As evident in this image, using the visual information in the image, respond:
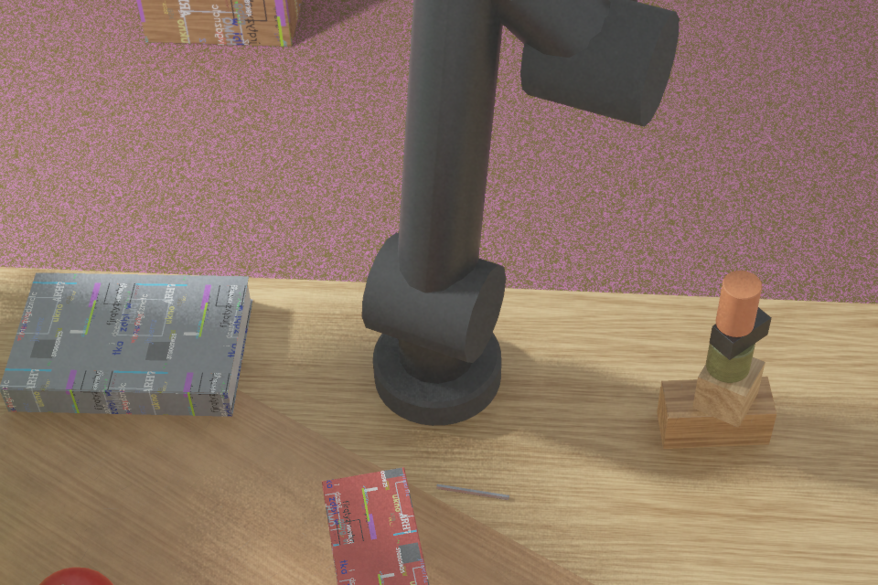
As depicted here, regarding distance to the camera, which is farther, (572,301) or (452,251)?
(572,301)

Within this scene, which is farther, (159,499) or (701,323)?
(701,323)

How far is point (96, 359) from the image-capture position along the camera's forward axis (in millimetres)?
1343

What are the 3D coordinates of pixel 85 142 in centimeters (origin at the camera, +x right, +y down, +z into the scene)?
(-67.8, -28.8, 273.2)

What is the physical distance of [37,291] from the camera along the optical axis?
140.3 centimetres

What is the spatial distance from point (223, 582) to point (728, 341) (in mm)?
475

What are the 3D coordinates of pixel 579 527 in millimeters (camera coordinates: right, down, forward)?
(123, 206, 1248)

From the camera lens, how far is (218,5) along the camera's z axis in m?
2.841

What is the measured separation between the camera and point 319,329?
140.7 centimetres

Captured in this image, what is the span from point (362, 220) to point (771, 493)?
1.409 m

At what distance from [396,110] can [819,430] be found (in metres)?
1.598

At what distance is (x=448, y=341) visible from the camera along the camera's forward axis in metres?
1.237

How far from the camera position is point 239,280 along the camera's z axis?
4.613ft

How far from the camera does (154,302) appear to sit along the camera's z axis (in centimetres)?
138.9

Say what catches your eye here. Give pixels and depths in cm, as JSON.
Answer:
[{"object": "book", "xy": [129, 345], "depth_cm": 135.4}, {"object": "block", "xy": [728, 395], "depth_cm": 123.4}]

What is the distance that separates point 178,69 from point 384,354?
168.2 cm

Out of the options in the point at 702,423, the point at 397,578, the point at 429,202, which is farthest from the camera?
the point at 702,423

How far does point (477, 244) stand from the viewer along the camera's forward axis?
1.230m
